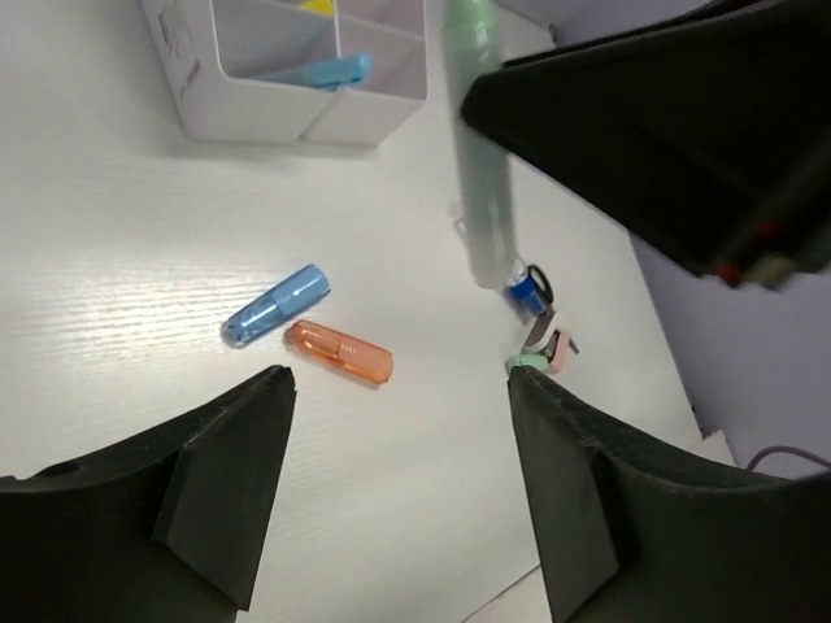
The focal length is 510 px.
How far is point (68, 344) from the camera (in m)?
0.274
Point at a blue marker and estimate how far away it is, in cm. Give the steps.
Location: (307, 286)
Opposite edges: (226, 339), (325, 275)
Apparent size = √((325 - 226)² + (339 - 275)²) = 118 px
Actual size ≈ 8.5 cm
Depth = focal length × actual size / apparent size = 510 × 8.5 / 118 = 36.7 cm
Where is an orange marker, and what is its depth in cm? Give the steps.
Location: (365, 360)
Opposite edges: (288, 330), (392, 371)
Apparent size = √((392 - 288)² + (371 - 330)²) = 112 px
Actual size ≈ 8.6 cm
Depth = focal length × actual size / apparent size = 510 × 8.6 / 112 = 39.2 cm
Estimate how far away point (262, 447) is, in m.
0.124
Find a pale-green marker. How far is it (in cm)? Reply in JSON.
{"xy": [471, 33], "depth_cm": 12.4}
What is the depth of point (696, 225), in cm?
13.1
